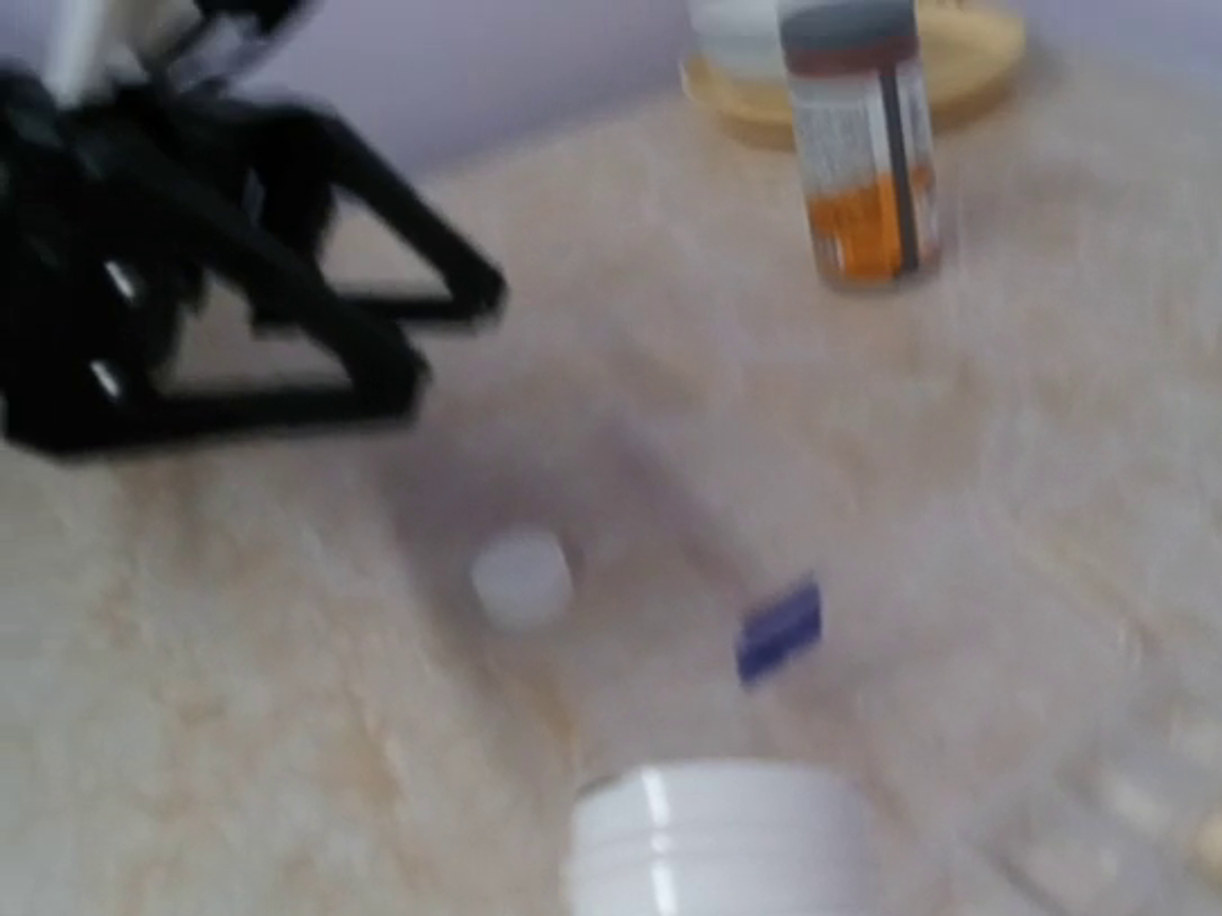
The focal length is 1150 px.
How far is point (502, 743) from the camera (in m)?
0.300
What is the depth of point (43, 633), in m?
0.378
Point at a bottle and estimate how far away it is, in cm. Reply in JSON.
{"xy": [851, 50], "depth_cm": 39.1}
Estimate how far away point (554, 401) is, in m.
0.432
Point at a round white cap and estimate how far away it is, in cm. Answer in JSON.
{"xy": [523, 568], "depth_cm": 33.8}
